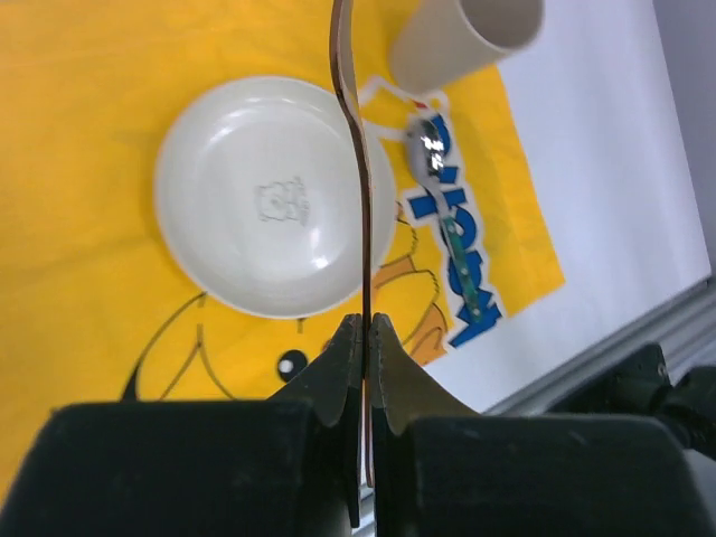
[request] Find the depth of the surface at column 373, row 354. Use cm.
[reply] The surface at column 373, row 354 sits about 10.6 cm away.
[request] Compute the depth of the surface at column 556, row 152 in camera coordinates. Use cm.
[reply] The surface at column 556, row 152 sits about 51.7 cm away.
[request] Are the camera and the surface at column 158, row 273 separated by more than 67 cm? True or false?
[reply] false
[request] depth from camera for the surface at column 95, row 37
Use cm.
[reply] The depth is 32.7 cm.
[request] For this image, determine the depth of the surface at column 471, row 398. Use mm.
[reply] Roughly 466 mm from the viewpoint.
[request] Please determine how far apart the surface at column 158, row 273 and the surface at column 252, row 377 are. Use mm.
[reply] Somewhere around 115 mm.
